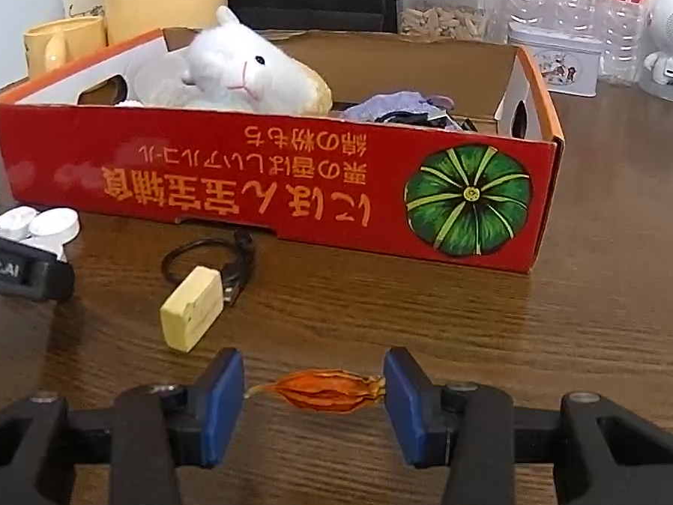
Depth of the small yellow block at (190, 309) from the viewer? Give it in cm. About 21.6 centimeters.
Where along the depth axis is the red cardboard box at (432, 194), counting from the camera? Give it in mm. About 255 millimeters.
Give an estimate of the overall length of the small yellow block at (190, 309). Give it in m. About 0.036 meters.
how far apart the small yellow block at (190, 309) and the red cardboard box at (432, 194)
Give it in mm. About 121 millimeters.
